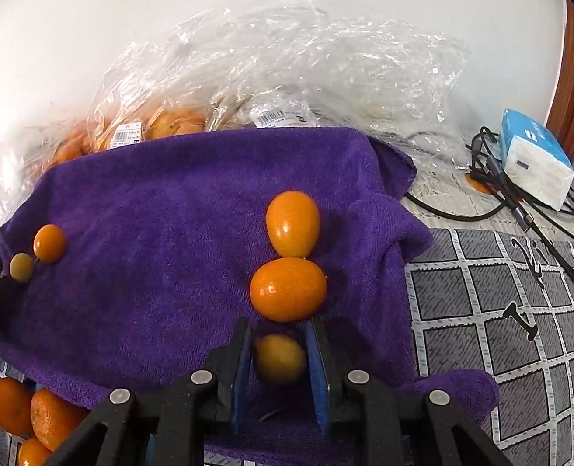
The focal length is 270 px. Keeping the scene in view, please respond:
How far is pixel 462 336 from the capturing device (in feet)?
0.386

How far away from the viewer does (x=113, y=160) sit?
0.214 metres

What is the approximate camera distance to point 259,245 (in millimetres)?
163

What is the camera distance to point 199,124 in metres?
0.264

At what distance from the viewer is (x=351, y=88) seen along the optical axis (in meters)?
0.246

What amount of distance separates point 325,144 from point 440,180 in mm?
110

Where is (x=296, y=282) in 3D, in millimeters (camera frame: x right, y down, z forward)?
(4, 22, 117)

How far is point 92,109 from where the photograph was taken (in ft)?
0.867

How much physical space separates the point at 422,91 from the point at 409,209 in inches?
5.81

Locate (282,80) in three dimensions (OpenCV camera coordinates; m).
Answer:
(-0.003, -0.157, 0.244)

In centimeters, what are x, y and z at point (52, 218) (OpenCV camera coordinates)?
(-24.1, -2.2, 19.9)

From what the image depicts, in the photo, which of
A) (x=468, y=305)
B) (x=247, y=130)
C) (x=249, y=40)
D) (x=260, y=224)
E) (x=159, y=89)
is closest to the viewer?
(x=468, y=305)

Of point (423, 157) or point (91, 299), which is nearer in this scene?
point (91, 299)

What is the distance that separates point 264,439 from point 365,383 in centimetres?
3.9

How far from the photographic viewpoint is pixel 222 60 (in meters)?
0.254

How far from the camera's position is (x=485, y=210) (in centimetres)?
18.6

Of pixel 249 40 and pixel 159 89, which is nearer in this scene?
pixel 249 40

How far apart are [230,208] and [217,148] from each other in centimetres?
5.9

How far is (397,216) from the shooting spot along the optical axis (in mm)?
126

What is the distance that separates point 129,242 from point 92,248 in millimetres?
38

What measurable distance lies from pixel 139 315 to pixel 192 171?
0.130 m

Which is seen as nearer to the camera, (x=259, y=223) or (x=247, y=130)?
(x=259, y=223)

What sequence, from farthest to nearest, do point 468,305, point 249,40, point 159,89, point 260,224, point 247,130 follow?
point 159,89
point 249,40
point 247,130
point 260,224
point 468,305
